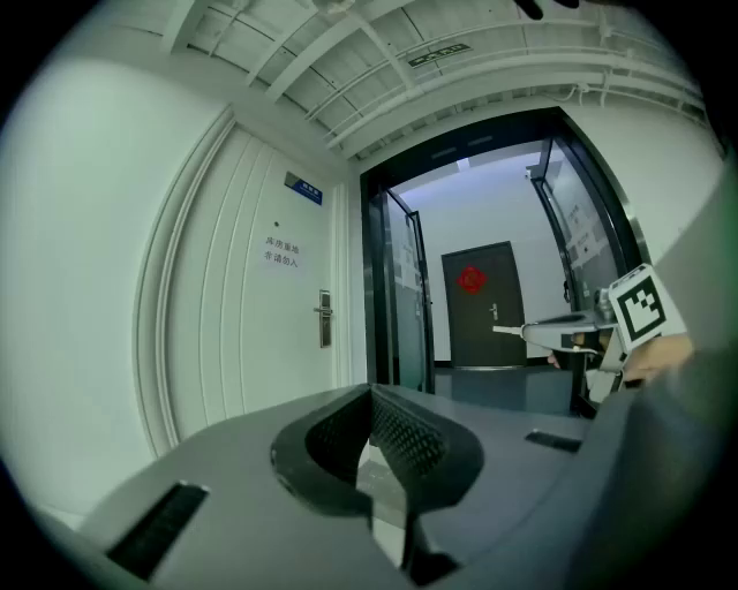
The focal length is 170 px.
| depth at point [412, 309] (m) | 1.55 |
| distant one of point [498, 399], point [401, 319] | point [498, 399] |
| more distant: point [212, 228] or the red ornament @ [471, 279] | red ornament @ [471, 279] |
| depth to point [296, 365] (m) | 0.79 |
